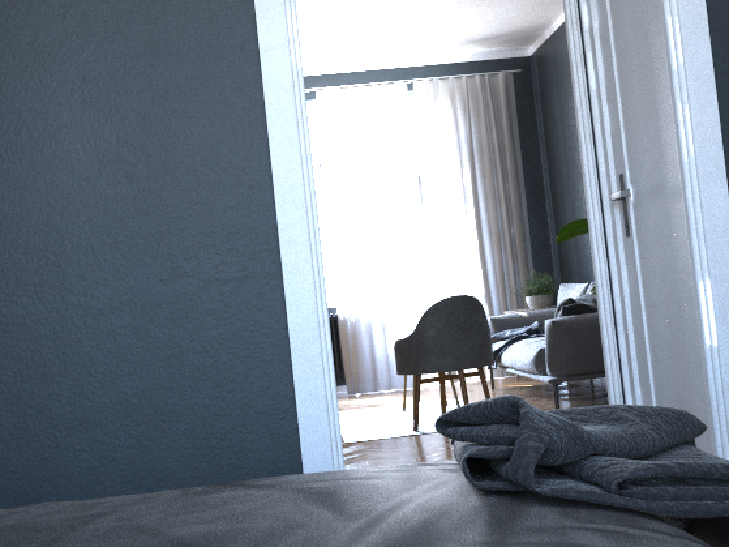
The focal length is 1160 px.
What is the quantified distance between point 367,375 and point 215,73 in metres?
7.64

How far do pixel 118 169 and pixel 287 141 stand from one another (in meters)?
0.43

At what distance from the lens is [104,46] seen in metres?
2.92

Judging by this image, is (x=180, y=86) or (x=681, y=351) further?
(x=681, y=351)

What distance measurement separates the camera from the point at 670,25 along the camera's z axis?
119 inches

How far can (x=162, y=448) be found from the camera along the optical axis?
2.90 meters

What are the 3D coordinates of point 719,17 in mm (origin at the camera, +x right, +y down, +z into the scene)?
(942, -679, 3036)

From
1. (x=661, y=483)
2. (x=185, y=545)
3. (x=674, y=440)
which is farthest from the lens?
(x=674, y=440)

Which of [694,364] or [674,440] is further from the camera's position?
[694,364]

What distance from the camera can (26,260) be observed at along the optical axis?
2893 mm

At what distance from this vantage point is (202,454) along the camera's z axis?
9.55ft

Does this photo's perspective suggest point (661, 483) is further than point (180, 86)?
No

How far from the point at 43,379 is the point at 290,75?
3.20 feet

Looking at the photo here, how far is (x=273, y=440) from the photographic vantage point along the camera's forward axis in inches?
115

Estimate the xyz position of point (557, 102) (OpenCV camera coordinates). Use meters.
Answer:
(1.68, -1.49, 9.99)

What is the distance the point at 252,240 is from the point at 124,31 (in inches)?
24.3

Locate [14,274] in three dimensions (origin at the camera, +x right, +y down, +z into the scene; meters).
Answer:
(-0.87, 0.00, 2.89)

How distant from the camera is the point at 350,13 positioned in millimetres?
8711

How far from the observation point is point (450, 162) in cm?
1051

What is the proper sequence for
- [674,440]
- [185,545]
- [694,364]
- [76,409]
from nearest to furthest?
1. [185,545]
2. [674,440]
3. [76,409]
4. [694,364]

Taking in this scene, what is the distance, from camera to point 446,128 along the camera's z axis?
10.5 metres

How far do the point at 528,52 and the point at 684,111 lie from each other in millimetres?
7986

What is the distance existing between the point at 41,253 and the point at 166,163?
38cm
